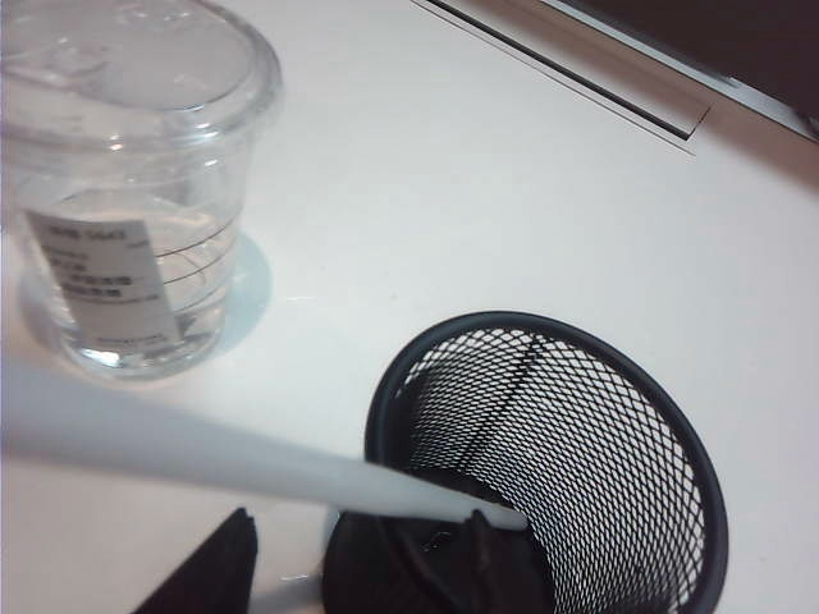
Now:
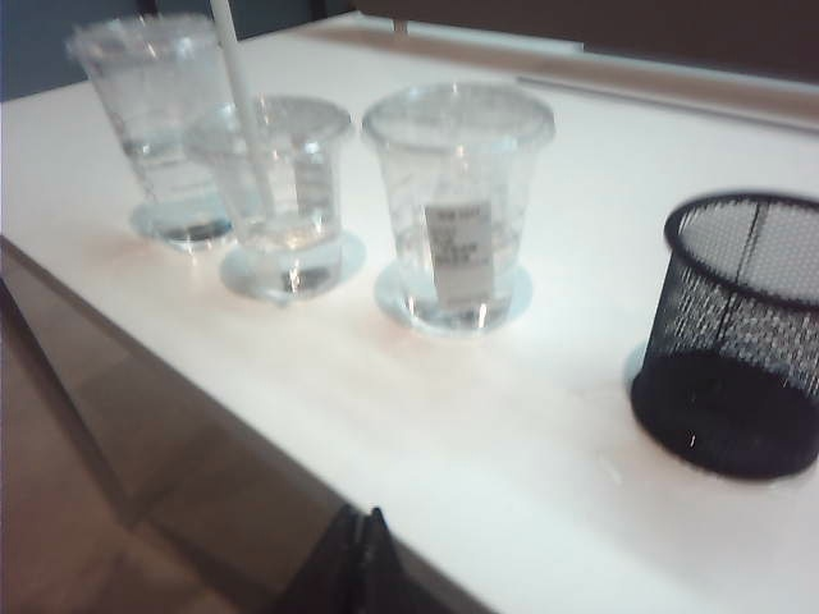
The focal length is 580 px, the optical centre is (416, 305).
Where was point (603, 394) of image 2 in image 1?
[298, 504]
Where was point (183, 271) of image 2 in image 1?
out of view
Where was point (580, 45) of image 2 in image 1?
out of view
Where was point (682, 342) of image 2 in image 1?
hidden
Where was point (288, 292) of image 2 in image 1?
out of view
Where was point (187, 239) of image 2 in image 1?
out of view
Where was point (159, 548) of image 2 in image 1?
out of view
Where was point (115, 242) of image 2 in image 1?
out of view
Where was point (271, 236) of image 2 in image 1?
out of view
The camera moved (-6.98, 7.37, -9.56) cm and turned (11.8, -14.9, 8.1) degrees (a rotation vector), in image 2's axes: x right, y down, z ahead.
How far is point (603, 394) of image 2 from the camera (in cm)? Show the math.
Match in image 1: (298, 504)
Lens distortion: small
Corrected for the turn = (298, 504) rotated by (-11.8, 14.9, -8.1) degrees = (487, 652)
Shift in y = 652 - 394 = 258 px
Pixels from centre = 652 - 305 = 347 px
Depth = (focal length * move down - pixels from centre * move ahead) / shift = (580 * 7.37 - 347 * (-9.56)) / 258 = (4274.6 - (-3317.32)) / 258 = 7591.92 / 258 = 29.4 cm
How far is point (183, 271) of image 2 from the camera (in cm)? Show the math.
Match in image 1: out of view, so can't triangulate
Estimated depth ~ 40.7 cm
